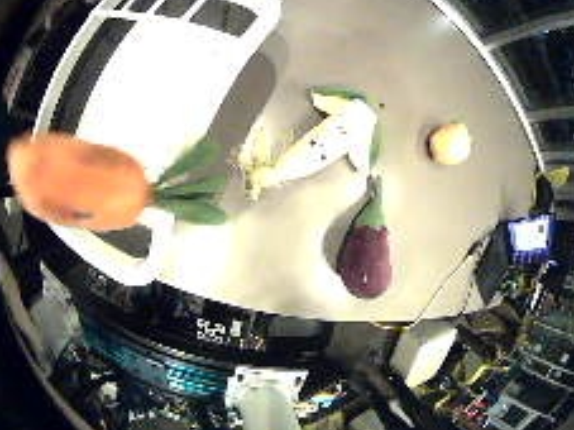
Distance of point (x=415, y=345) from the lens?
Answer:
Depth: 104.4 centimeters.
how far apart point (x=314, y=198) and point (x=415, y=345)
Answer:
That's roughly 152.2 centimeters.
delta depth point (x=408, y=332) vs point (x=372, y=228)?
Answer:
About 87.6 centimeters.
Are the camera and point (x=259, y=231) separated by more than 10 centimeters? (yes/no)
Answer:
yes
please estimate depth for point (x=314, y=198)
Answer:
It's 31.5 centimeters away.
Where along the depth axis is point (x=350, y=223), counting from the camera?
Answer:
Depth: 33.2 centimeters.
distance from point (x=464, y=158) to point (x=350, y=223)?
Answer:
It's about 29.0 centimeters.
